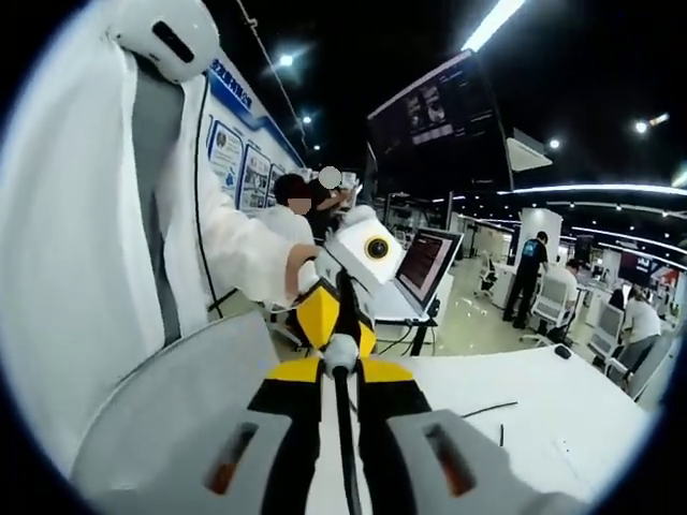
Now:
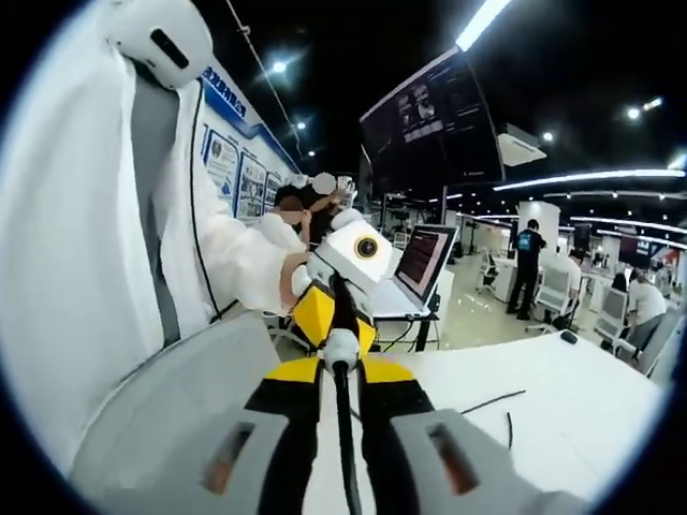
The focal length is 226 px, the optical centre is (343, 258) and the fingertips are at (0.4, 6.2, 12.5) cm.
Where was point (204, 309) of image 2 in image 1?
[205, 308]
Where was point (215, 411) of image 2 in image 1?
[215, 412]
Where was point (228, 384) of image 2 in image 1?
[227, 385]
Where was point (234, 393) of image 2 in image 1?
[234, 394]
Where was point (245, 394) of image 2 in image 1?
[247, 395]
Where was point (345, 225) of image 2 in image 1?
[356, 223]
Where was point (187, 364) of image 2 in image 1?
[187, 363]
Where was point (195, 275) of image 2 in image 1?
[198, 271]
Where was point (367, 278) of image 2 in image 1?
[374, 279]
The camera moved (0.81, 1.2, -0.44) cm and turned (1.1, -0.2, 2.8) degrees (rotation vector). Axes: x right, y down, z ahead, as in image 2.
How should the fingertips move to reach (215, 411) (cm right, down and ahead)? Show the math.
Match in image 1: (215, 412)
Lens distortion: too large to triangulate
Depth by eye ≈ 19.2 cm
Right of the camera ≈ -15.5 cm
Down from the camera ≈ 18.5 cm
From the fingertips = (right, down, depth) − fingertips = (-15.5, 18.5, 19.2) − (0.4, 6.2, 12.5) = (-15.9, 12.3, 6.7) cm
Would the fingertips close on that exact spot? no
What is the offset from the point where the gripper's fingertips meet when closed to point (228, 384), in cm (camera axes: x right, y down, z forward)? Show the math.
Match in image 1: (227, 385)
Lens distortion: too large to triangulate
Depth by eye ≈ 23.2 cm
Right of the camera ≈ -15.1 cm
Down from the camera ≈ 16.5 cm
From the fingertips = (right, down, depth) − fingertips = (-15.1, 16.5, 23.2) − (0.4, 6.2, 12.5) = (-15.5, 10.3, 10.7) cm
Would the fingertips close on that exact spot? no
